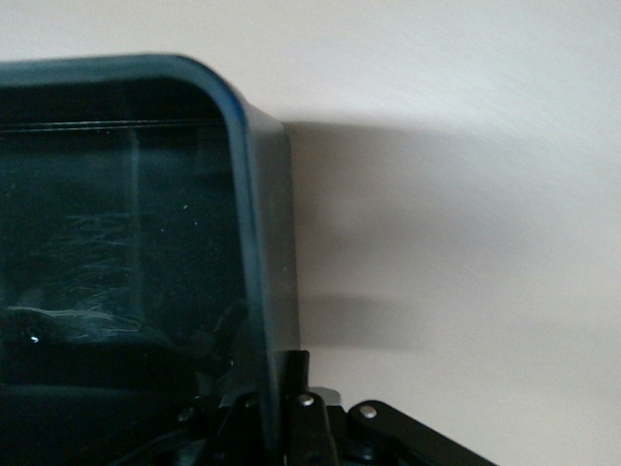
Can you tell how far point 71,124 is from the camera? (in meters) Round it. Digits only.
0.18

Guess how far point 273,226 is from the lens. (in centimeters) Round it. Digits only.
11

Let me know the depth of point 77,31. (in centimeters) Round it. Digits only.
17

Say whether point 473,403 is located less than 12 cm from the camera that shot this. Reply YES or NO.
NO

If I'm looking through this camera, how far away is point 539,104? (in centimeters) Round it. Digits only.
16

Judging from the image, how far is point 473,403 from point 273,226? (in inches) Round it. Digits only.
6

